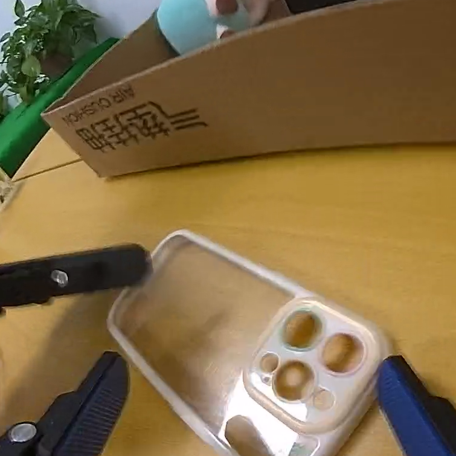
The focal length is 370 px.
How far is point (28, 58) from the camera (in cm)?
90.8
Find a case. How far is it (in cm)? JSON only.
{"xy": [269, 371], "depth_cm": 13.5}
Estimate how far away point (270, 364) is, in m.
0.14
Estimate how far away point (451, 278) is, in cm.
13.0
